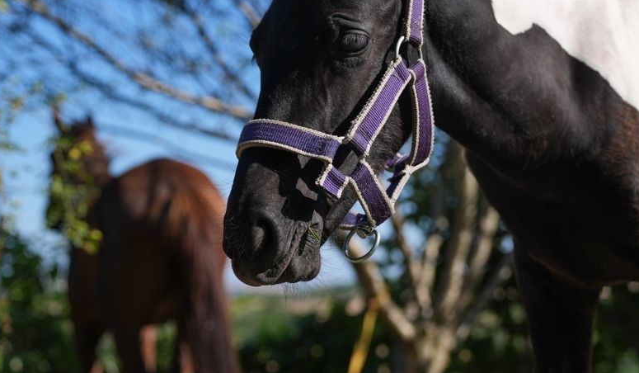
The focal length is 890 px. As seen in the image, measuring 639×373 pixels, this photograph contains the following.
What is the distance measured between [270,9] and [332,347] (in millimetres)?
5075

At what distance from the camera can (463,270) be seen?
6.28 m

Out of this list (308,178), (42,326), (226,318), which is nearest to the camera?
(308,178)

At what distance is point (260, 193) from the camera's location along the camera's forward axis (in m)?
1.79

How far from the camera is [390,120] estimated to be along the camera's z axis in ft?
6.44

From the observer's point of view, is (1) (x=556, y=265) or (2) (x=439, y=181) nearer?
(1) (x=556, y=265)

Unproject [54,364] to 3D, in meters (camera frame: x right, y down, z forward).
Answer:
(-2.04, 1.36, 7.06)

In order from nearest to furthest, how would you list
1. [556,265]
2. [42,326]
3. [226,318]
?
[556,265], [226,318], [42,326]

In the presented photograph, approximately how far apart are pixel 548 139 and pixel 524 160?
3.0 inches

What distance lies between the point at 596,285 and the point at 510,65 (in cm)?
73

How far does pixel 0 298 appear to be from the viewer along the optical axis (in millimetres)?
4618

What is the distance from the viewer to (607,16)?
2.31 metres

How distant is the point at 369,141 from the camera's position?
6.17 feet

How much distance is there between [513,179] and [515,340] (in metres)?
4.67

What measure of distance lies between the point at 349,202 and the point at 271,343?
5.26 meters

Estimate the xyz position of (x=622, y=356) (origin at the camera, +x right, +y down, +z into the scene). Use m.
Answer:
(2.29, 1.28, 6.70)

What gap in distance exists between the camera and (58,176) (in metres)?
4.27

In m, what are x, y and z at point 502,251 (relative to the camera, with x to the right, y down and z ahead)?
(1.28, 0.45, 6.23)

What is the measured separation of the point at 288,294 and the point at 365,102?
19.2 inches

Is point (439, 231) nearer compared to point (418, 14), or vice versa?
point (418, 14)

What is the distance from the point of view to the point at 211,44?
563 cm

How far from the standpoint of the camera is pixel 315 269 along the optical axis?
6.21 feet

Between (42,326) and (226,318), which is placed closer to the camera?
(226,318)
